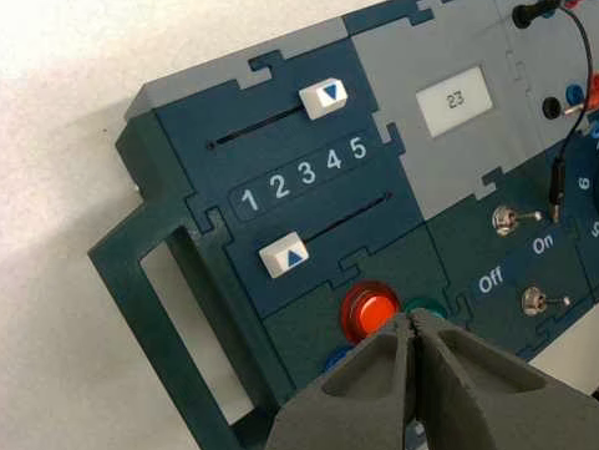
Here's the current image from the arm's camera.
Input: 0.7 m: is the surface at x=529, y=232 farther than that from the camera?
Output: nope
